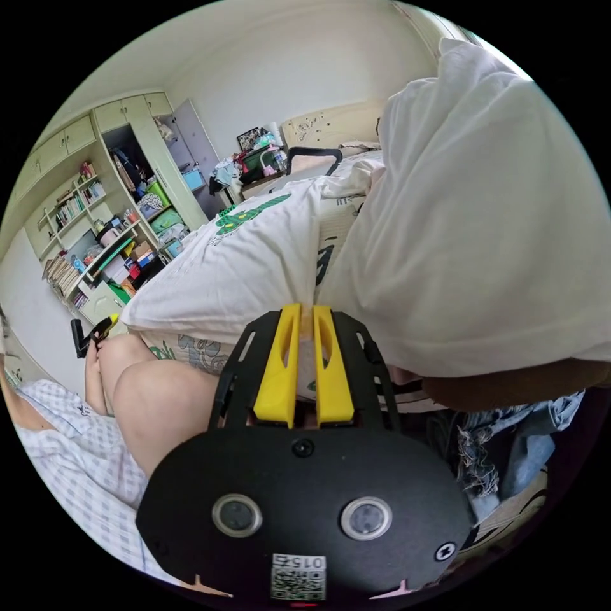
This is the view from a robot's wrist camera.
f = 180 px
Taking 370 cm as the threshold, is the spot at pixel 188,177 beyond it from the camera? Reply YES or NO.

NO

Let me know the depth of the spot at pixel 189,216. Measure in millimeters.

2052 mm

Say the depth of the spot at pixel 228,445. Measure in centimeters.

4.3 cm

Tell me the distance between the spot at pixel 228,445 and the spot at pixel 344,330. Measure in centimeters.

7.5 cm

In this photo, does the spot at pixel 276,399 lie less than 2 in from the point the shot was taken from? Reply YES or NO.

NO

